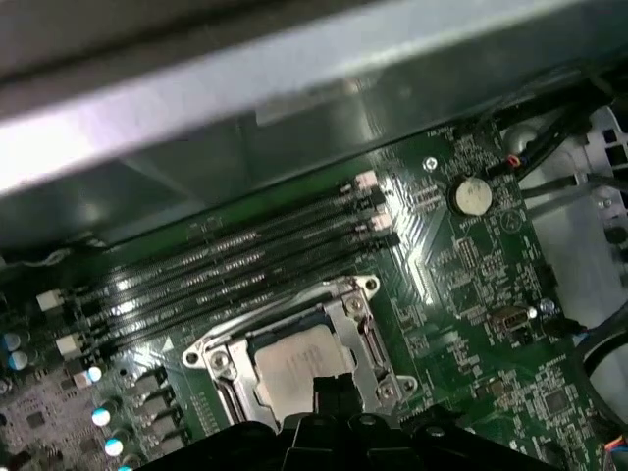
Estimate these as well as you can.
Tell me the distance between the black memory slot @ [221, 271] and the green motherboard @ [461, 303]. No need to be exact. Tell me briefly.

Just about 0.13 m.

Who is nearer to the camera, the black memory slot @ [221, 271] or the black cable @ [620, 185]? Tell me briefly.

The black memory slot.

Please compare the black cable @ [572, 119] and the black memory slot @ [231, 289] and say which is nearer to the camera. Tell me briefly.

Should be the black memory slot.

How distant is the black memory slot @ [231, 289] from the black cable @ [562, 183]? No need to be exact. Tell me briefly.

I get 0.20 m.

